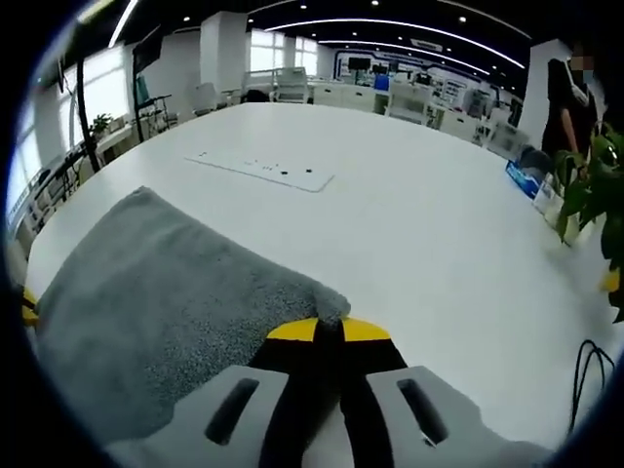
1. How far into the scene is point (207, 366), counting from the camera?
3.4 inches from the camera.
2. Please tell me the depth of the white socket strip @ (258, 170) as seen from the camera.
11.1 inches, roughly.
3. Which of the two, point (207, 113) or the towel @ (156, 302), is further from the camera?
Point (207, 113), I'd say.
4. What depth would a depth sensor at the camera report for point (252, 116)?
Looks like 22.7 inches.
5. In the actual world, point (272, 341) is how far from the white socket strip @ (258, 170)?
My estimate is 9.9 inches.
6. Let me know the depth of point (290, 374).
2.3 inches.
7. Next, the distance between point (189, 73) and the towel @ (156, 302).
Approximately 206.9 inches.
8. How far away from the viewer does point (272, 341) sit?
3.2 inches.
